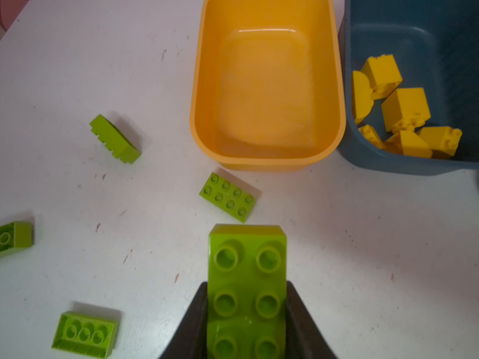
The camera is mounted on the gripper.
> 1.9 centimeters wide hole, the yellow lego @ (379, 69) pass or not
Answer in JSON.
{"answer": false}
> Estimate how far the dark blue bin @ (443, 39) lies from the yellow lego @ (379, 69) in the physical scene. Report lengths in centimeters. Answer in JSON.
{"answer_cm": 12.4}
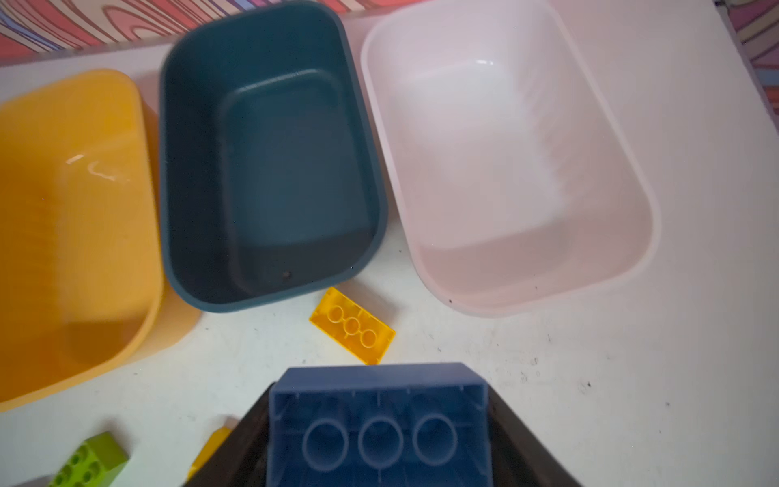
> Estimate how far the white container @ (528, 214) lies from the dark blue container @ (274, 198) in the physical scene. Report lengths in centimeters. Answer in JSON.
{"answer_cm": 23.8}
